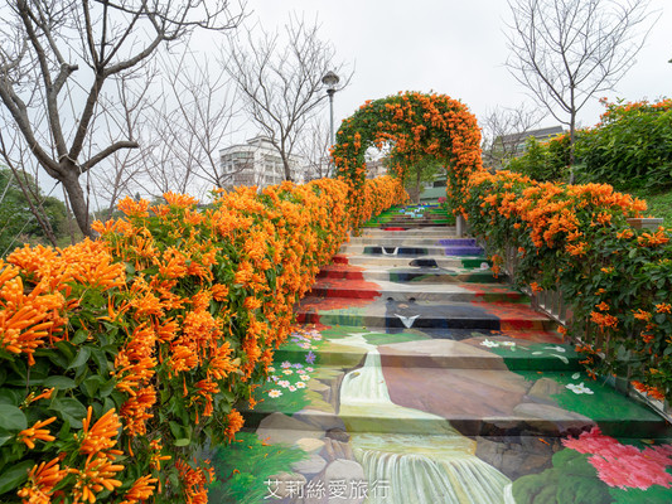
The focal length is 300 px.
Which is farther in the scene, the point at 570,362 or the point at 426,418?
the point at 570,362

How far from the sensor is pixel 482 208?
4.65 m

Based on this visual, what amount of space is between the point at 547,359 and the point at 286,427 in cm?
223

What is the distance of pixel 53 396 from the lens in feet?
2.12

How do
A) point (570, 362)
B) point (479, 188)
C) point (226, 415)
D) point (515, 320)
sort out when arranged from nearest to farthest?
point (226, 415) → point (570, 362) → point (515, 320) → point (479, 188)

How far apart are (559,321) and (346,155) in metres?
5.48

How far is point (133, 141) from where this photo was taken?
2.97m

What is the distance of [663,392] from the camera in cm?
189

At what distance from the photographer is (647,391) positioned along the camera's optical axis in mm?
1999

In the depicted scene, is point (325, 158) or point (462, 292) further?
point (325, 158)

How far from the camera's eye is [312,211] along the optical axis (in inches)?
143

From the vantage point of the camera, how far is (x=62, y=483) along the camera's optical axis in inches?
23.7

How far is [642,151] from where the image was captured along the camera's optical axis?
4.73m

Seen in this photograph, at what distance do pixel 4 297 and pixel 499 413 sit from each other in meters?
2.54

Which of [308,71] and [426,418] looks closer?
[426,418]

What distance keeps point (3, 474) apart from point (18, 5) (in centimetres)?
352

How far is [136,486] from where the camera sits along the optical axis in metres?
0.82

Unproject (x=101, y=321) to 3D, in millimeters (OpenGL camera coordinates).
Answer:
(-653, -194, -812)

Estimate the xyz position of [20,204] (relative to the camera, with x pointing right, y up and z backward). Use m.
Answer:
(-9.48, 1.43, -8.68)

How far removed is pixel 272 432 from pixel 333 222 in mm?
3323

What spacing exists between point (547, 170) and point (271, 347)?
7.16m

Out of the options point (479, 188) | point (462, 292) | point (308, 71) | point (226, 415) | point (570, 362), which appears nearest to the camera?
point (226, 415)

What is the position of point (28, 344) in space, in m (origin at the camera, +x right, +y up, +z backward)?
(-0.65, -0.19, -0.61)
